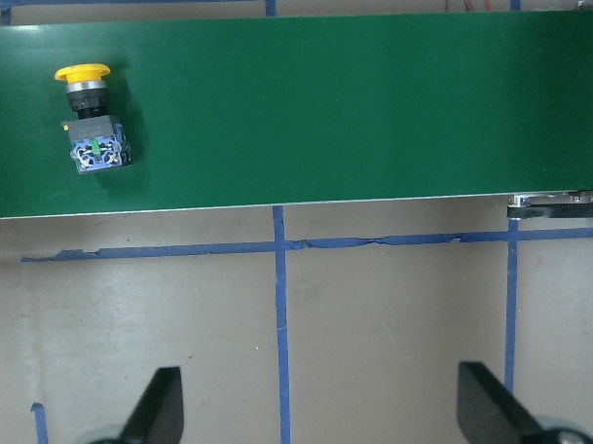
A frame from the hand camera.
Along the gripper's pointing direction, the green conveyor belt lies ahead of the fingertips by 220 millimeters.
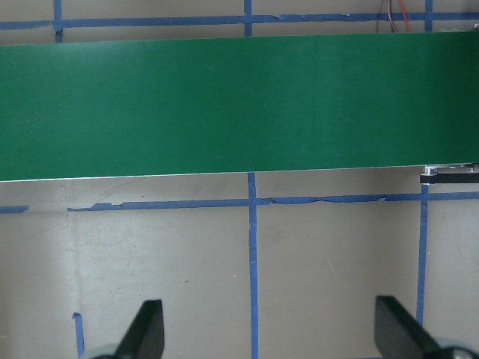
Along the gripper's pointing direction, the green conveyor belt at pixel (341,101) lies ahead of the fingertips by 250 millimeters.
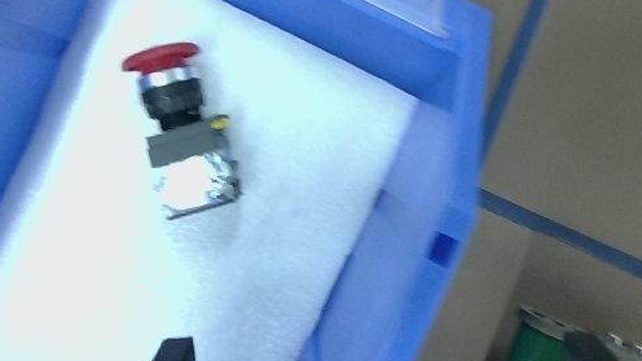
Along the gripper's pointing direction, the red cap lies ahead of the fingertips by 119 millimeters.
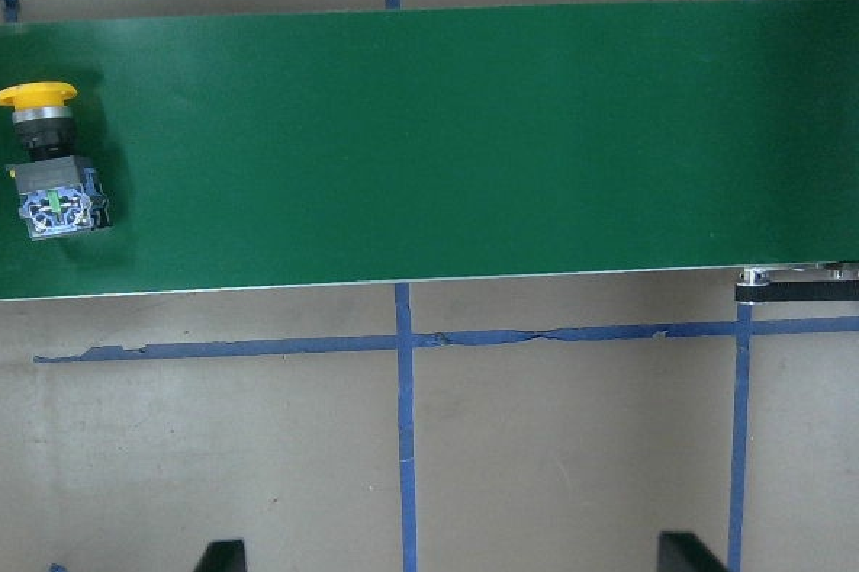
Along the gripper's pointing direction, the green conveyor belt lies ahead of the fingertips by 235 millimeters.
